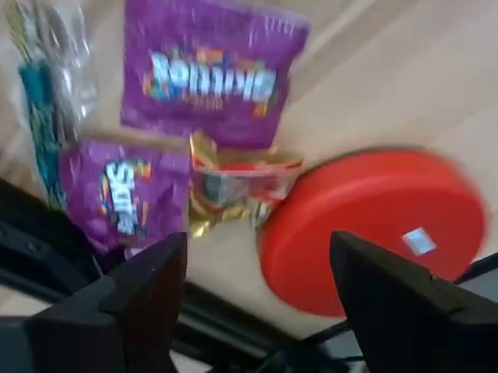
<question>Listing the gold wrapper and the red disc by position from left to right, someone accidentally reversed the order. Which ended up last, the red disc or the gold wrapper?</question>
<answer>the gold wrapper</answer>
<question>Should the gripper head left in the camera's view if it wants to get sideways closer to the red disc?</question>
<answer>no</answer>
